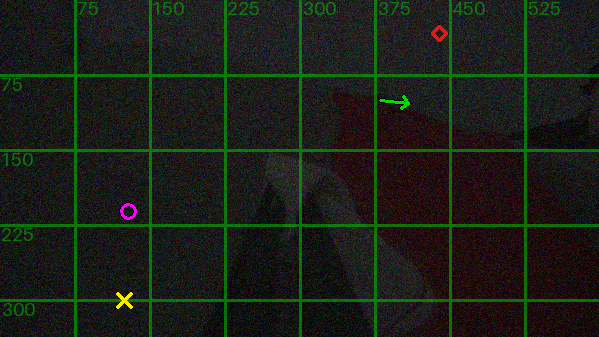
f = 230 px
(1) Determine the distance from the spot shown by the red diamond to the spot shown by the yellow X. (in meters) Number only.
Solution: 0.663
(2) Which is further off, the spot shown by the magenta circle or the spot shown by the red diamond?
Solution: spot shown by the red diamond
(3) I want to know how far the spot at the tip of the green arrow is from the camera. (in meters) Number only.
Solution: 0.607
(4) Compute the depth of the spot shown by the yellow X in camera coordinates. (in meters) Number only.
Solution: 0.133
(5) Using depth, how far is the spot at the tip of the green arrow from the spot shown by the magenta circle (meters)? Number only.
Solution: 0.640
